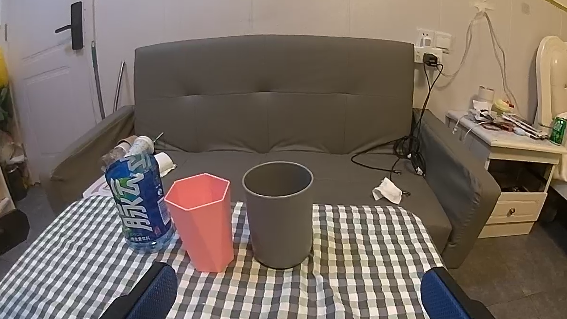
Would you say the grey cup seen at (280, 214) is wider than 10cm? Write 1 for yes and 0 for no.
Answer: 0
Tell me the move, in the camera's own directions (left/right, up/down, forward/back), that brings the pink cup seen at (203, 221) to where the grey cup seen at (280, 214) is.
Answer: 7.3cm to the right, then 0.7cm up, then 0.6cm forward
